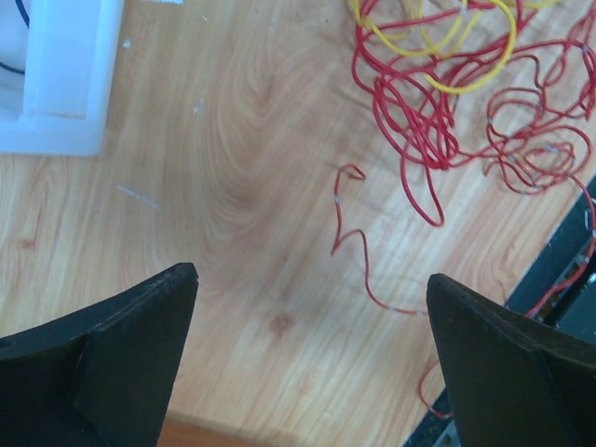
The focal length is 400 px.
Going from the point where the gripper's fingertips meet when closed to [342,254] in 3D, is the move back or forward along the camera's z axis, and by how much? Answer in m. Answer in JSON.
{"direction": "forward", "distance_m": 0.070}

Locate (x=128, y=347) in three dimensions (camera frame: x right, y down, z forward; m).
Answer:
(-0.041, 0.030, 0.097)

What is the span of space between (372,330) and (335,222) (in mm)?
72

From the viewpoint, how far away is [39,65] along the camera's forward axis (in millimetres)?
142

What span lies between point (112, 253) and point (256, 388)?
118mm

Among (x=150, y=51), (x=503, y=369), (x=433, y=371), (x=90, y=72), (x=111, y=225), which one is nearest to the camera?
(x=503, y=369)

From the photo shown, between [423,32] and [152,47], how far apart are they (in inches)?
4.82

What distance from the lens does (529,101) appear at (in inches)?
7.54

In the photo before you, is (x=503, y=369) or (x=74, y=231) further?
(x=74, y=231)

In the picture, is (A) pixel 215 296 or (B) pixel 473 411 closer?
(B) pixel 473 411

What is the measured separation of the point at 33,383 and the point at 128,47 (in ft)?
0.525

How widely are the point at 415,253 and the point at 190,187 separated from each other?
0.125 metres

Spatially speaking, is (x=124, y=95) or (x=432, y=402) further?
(x=432, y=402)

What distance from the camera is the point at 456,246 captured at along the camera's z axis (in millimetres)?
218

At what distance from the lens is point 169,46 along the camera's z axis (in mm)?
182

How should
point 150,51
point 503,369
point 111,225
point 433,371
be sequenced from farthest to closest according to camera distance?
point 433,371 → point 111,225 → point 150,51 → point 503,369

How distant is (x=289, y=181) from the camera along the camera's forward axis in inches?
8.04

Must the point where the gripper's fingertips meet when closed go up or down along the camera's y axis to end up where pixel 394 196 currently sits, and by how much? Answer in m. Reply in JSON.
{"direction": "up", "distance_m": 0.034}

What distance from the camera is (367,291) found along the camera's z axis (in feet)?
0.744

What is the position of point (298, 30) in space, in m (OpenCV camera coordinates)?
(0.000, -0.086, 0.180)

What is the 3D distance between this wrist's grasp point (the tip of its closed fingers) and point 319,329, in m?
0.096

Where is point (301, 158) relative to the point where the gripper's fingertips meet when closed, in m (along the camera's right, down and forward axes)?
(-0.003, -0.052, 0.051)

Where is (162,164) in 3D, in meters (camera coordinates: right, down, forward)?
(-0.067, -0.029, 0.200)

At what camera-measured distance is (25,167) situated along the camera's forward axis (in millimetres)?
200

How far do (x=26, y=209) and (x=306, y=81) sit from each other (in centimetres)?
15.5

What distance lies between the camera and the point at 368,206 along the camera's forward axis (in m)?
0.209

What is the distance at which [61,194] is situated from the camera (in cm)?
20.5
